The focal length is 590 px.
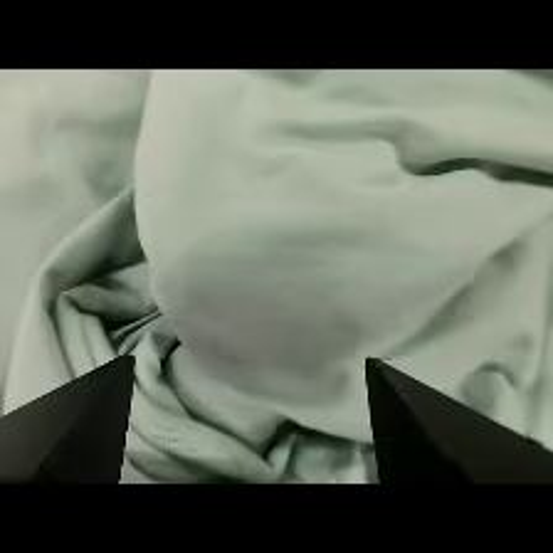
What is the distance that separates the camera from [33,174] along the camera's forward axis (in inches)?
10.33

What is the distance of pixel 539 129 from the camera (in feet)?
0.76

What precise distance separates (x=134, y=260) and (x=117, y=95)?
7.3cm

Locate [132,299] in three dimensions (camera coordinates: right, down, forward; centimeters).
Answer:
(-5.2, 0.6, 24.8)

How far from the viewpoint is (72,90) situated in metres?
0.26

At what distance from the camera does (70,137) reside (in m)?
0.26

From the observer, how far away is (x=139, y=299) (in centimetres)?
24.8

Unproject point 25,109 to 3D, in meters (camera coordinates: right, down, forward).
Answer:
(-0.103, -0.079, 0.264)

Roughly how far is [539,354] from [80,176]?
20.2 cm

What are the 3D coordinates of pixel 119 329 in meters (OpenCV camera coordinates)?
(-0.058, 0.018, 0.249)

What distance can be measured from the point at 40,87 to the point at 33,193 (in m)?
0.05

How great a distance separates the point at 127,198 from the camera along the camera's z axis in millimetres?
250

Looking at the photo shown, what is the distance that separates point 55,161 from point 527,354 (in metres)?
0.21

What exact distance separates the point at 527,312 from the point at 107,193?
178 mm

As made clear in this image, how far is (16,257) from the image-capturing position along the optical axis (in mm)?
261

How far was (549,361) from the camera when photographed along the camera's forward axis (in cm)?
22.9

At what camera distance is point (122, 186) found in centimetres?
25.7
